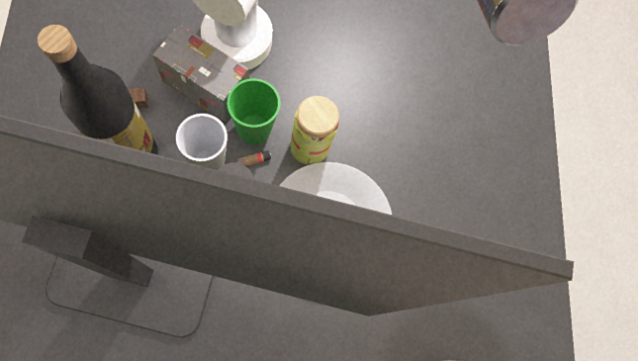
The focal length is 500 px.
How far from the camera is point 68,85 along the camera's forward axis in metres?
0.51

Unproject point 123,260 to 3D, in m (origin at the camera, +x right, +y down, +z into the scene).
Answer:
(-0.216, 0.088, 0.528)

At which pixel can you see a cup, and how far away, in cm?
[253,109], 75.7 cm

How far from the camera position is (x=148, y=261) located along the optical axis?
2.228ft

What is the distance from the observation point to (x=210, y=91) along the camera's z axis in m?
0.69

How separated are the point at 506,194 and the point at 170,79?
1.779 ft

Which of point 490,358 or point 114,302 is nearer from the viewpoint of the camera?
point 114,302

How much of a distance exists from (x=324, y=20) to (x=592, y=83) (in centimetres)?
138.7

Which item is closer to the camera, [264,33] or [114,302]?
[114,302]

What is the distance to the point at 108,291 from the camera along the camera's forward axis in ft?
2.17

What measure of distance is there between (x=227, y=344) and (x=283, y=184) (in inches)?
9.43

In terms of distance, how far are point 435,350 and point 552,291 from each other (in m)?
0.20

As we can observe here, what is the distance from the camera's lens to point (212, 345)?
2.182 feet

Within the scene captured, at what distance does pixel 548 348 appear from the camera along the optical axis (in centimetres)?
72.1

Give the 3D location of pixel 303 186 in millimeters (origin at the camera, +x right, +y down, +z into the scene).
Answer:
(-24, 9, 738)

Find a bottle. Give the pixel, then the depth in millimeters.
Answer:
(95,95), 521 millimeters

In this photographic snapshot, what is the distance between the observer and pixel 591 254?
5.417 ft

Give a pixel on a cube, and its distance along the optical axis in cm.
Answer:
(139, 97), 73.8 cm

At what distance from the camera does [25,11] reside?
0.78 metres

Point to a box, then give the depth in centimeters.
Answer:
(199, 71), 70.1 centimeters
